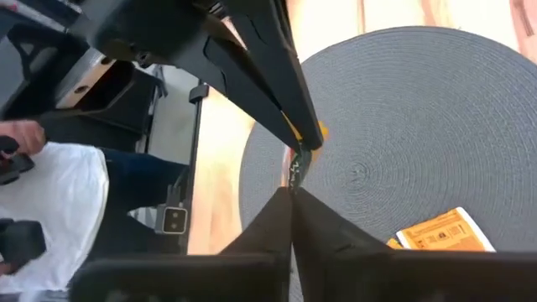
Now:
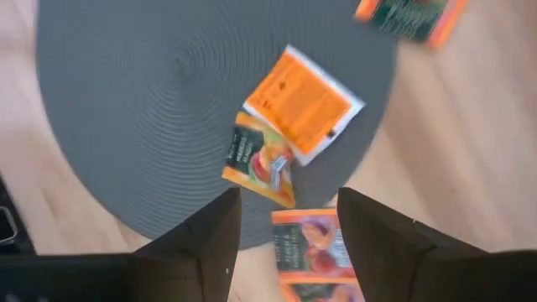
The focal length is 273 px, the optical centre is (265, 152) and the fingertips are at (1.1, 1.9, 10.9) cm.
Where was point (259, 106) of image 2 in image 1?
[412, 241]
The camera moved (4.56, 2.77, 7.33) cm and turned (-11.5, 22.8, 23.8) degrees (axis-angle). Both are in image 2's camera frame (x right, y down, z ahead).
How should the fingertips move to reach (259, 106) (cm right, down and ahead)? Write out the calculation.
Same point in image 1: (412, 241)
Lens distortion: small
With the camera's turn undone = (412, 241) rotated by (11.5, -22.8, -23.8) degrees = (301, 141)
Shift in x = 301 - 259 = 42 px
Pixels from centre = 301 - 265 = 36 px
Depth = (focal length × move right - pixels from centre × move ahead) / shift = (273 × 4.56 - 36 × 7.33) / 42 = (1244.88 - 263.88) / 42 = 981 / 42 = 23.4 cm
Right of the camera = (x - centre x) × depth / focal length = (259 - 265) × 23.4 / 273 = -0.5 cm
Down from the camera = (y - centre y) × depth / focal length = (106 - 152) × 23.4 / 273 = -3.9 cm
From the fingertips = (right, down, depth) - fingertips = (-0.5, -3.9, 23.4) - (1.1, 1.9, 10.9) = (-1.6, -5.8, 12.5) cm
Would closing now pinch that exact spot? no
